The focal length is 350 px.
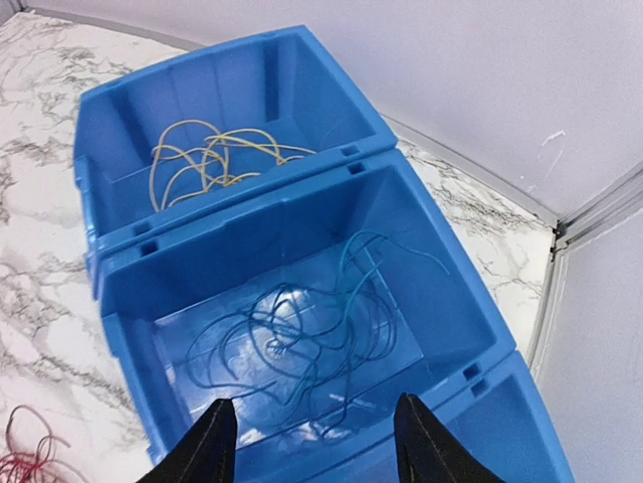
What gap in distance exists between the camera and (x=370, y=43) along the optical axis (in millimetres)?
322

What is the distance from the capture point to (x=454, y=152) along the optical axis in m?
0.38

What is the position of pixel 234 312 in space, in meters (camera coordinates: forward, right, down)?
(0.278, -0.065, 0.060)

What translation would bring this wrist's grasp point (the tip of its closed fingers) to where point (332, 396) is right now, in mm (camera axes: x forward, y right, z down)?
(166, 14, 75)

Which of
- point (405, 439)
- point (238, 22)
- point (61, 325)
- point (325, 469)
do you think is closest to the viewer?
point (405, 439)

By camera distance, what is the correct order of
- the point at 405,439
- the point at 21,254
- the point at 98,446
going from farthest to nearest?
the point at 21,254 → the point at 98,446 → the point at 405,439

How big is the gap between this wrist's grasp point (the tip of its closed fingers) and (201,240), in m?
0.13

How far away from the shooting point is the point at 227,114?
12.40 inches

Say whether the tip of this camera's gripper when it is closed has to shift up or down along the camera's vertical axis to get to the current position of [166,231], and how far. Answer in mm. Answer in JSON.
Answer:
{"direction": "up", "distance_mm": 56}

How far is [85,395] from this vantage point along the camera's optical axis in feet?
0.78

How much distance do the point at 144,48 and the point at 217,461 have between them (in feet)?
1.71

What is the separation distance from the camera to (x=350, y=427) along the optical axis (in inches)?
9.85

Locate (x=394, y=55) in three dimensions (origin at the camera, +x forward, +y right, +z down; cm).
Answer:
(32.2, 8.5, -19.1)

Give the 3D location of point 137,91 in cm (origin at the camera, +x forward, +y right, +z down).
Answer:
(24.1, -14.3, -12.1)

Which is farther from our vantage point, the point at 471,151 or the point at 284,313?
the point at 471,151

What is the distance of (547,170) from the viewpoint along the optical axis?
333mm

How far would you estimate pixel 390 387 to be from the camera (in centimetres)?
26.4

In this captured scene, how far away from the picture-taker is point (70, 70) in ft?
1.27

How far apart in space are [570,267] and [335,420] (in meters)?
0.35

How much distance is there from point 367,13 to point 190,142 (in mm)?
218

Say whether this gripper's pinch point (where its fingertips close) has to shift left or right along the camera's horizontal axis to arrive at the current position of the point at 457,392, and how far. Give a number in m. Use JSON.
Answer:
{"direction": "right", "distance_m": 0.078}

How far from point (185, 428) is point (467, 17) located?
42.0 centimetres

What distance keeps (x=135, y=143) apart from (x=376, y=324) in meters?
0.27

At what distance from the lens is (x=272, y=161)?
0.34 m

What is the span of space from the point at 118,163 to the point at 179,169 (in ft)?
0.21

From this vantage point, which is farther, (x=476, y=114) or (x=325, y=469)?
(x=476, y=114)

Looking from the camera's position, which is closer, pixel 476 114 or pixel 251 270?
pixel 251 270
